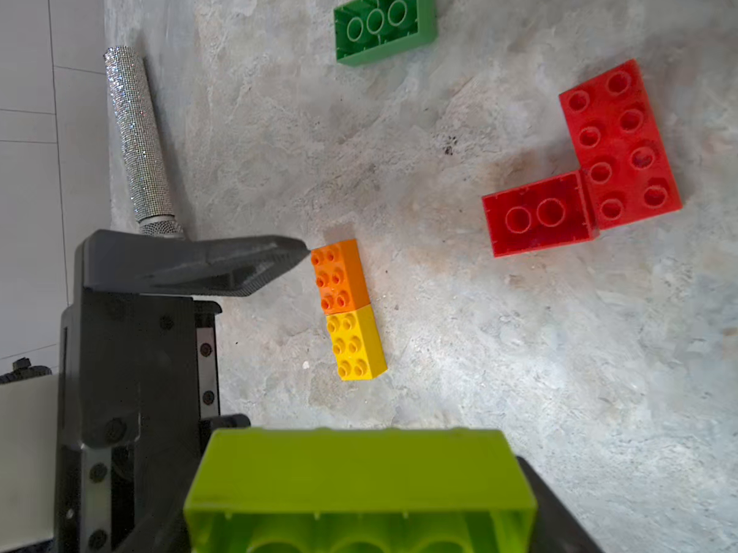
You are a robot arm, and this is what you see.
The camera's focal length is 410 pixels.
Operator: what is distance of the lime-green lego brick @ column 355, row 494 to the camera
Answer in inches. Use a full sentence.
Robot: Along the camera's viewing axis, the lime-green lego brick @ column 355, row 494 is 2.7in out.
